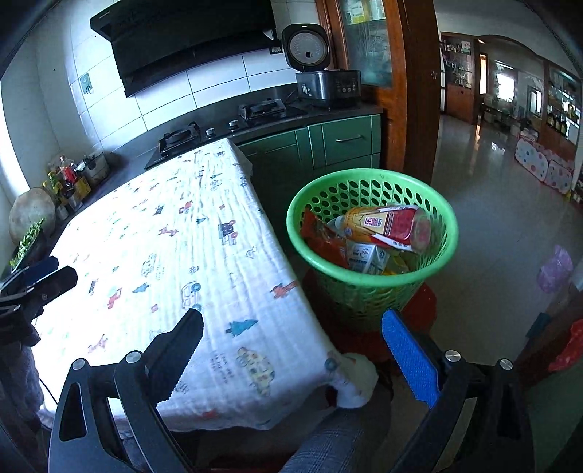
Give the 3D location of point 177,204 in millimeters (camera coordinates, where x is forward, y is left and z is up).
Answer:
(407, 227, 87)

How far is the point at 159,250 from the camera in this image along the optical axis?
31.1 cm

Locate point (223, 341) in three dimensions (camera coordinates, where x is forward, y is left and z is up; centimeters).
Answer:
(19.4, 6.3, -8.9)

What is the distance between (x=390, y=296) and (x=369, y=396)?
0.456 ft

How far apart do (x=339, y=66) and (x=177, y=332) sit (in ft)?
4.892

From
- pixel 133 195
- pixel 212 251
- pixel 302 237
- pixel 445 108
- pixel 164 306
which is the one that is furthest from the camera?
pixel 445 108

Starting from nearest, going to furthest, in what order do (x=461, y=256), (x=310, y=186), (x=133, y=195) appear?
(x=310, y=186) < (x=133, y=195) < (x=461, y=256)

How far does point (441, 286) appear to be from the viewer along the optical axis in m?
0.974

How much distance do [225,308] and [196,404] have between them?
0.104 m

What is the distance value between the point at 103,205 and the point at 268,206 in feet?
2.315

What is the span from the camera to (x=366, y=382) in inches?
8.79

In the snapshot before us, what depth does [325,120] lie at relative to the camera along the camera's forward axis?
83.4 centimetres

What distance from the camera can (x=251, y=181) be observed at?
904mm

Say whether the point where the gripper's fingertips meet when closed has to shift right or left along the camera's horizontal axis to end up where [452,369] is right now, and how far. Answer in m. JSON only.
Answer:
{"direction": "right", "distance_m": 0.056}

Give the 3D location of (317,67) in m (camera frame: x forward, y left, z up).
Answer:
(0.906, -0.147, 0.966)

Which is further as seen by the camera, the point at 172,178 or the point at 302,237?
the point at 172,178

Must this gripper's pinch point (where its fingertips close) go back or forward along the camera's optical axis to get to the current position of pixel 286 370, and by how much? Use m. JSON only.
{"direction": "forward", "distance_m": 0.037}

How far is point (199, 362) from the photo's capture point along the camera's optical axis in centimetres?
18.0

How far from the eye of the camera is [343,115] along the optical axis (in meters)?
0.837

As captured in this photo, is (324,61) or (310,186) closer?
(310,186)

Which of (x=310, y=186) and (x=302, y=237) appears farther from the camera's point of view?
(x=310, y=186)

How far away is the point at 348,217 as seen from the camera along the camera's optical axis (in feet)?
1.216

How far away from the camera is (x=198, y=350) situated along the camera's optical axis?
7.44 inches

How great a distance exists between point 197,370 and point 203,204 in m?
0.293

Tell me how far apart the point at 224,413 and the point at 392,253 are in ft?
1.223

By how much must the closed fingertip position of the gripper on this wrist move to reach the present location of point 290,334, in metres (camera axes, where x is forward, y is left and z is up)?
(0.060, 0.001, -0.040)

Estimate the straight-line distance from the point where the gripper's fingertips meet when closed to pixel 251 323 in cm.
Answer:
9.0
